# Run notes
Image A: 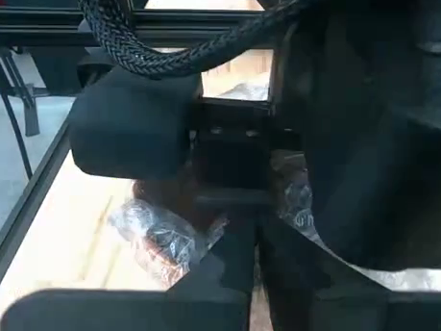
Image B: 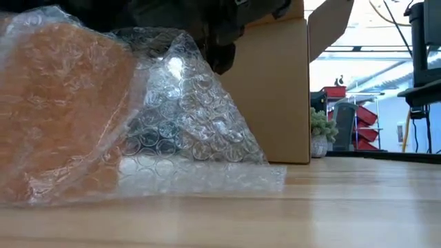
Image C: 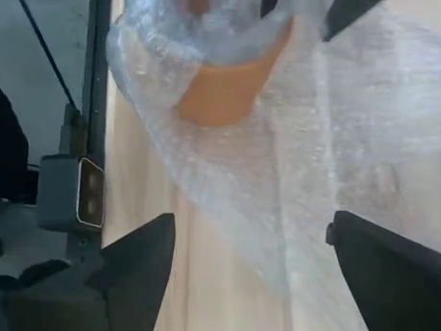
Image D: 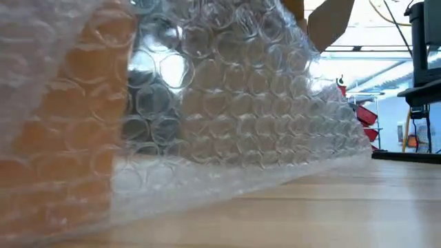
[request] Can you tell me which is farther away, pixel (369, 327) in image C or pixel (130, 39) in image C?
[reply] pixel (130, 39) in image C
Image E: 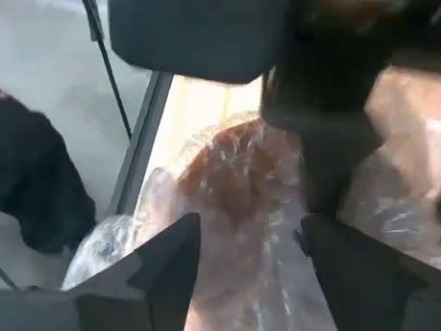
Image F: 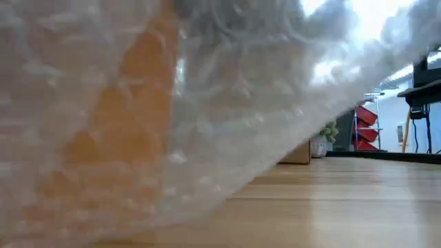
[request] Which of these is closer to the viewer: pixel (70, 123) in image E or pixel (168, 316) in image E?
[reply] pixel (168, 316) in image E
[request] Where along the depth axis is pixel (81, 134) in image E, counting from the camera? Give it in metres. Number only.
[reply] 1.130
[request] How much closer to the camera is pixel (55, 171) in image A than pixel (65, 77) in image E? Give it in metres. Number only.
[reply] 1.018
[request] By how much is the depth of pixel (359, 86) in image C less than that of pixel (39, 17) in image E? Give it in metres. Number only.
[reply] 1.157
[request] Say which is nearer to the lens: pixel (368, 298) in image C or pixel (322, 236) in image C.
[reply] pixel (368, 298) in image C
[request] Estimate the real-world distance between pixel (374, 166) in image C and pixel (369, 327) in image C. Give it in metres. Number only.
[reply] 0.213
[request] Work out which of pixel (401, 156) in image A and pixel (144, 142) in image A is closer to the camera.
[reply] pixel (401, 156) in image A
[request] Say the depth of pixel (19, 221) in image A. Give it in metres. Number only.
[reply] 0.213
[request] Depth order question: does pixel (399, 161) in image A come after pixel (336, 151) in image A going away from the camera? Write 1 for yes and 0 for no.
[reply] 0
